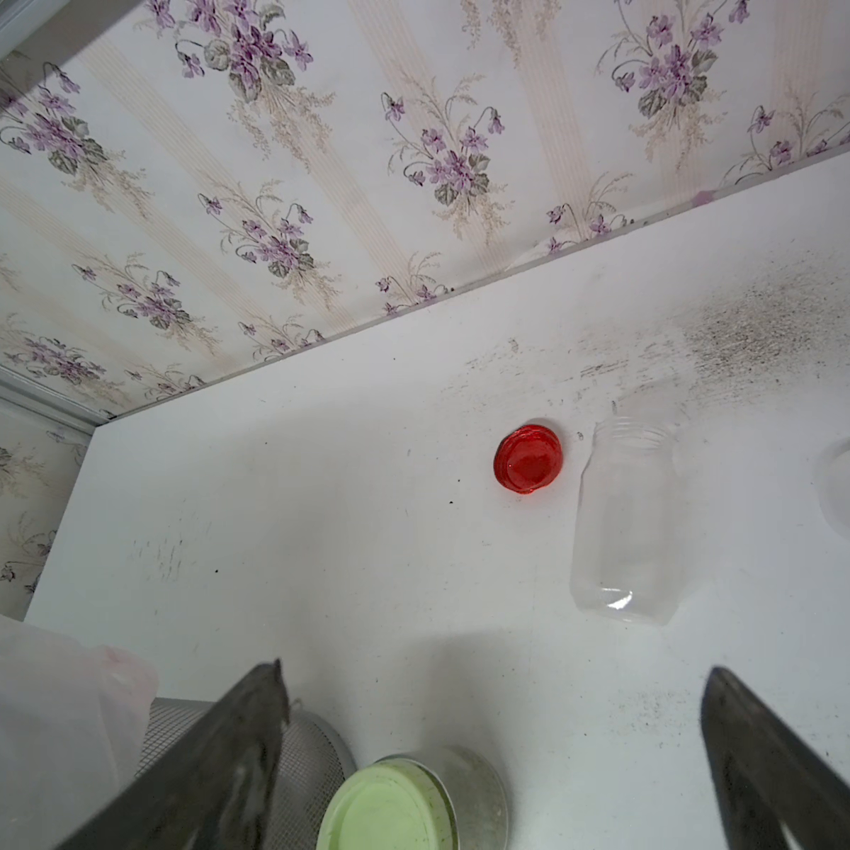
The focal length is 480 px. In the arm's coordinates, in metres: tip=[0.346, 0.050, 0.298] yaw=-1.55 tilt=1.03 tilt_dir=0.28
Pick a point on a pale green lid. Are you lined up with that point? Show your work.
Pale green lid: pixel (390, 807)
Going straight down, the gripper lands at: (657, 707)
Gap right in the picture: about -0.142 m
Gap up in the picture: about -0.047 m
Picture right, in the arm's axes = (cos(yaw), sin(yaw)) = (cos(-1.55), sin(-1.55)) = (0.021, -1.000)
Picture up, in the arm's axes = (-sin(yaw), cos(yaw)) = (1.000, 0.021)
Move = gap right * picture right + gap up * picture up = -0.142 * (0.021, -1.000) + (-0.047) * (1.000, 0.021) = (-0.050, 0.141) m
Goal = tip + move = (0.346, 0.050) + (-0.050, 0.141) = (0.296, 0.191) m
Length of the move = sqrt((-0.050)^2 + 0.141^2) = 0.150 m
Lined up (within 0.02 m)? 0.150 >= 0.02, so no
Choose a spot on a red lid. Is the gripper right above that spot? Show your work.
Red lid: pixel (527, 465)
Going straight down, the gripper lands at: (657, 707)
Gap right in the picture: about -0.085 m
Gap up in the picture: about 0.184 m
Picture right, in the arm's axes = (cos(yaw), sin(yaw)) = (cos(-1.55), sin(-1.55)) = (0.021, -1.000)
Picture up, in the arm's axes = (-sin(yaw), cos(yaw)) = (1.000, 0.021)
Move = gap right * picture right + gap up * picture up = -0.085 * (0.021, -1.000) + 0.184 * (1.000, 0.021) = (0.182, 0.089) m
Goal = tip + move = (0.346, 0.050) + (0.182, 0.089) = (0.528, 0.139) m
Length of the move = sqrt(0.182^2 + 0.089^2) = 0.203 m
Lined up (within 0.02 m)? 0.203 >= 0.02, so no
